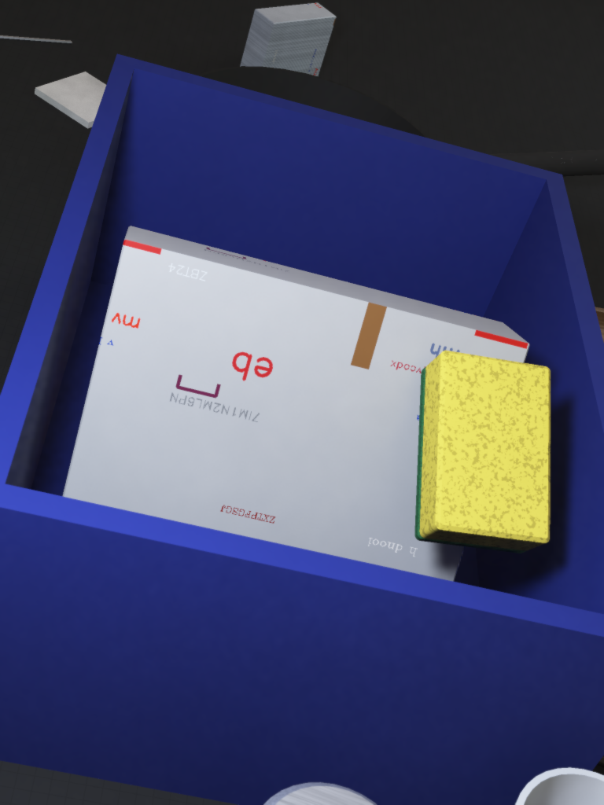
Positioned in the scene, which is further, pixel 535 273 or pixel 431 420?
pixel 535 273

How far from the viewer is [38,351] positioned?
0.562 m

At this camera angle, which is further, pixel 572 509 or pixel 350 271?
pixel 350 271

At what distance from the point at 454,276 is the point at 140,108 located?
0.243 meters

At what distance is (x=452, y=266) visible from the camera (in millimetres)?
871

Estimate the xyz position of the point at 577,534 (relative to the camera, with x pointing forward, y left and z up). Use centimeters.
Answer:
(63.5, -13.9, -6.6)

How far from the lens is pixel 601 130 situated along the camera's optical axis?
132.8 centimetres

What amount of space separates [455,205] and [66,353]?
0.275 meters

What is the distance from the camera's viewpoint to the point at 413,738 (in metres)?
0.575

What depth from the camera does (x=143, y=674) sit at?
55.1 centimetres

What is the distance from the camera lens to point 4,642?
0.541m

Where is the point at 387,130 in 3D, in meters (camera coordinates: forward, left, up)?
(0.815, -0.055, 0.176)

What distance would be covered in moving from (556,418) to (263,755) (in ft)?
0.825

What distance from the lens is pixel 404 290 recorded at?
885 millimetres

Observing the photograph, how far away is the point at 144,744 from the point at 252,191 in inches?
15.51

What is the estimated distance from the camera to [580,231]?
3.767ft
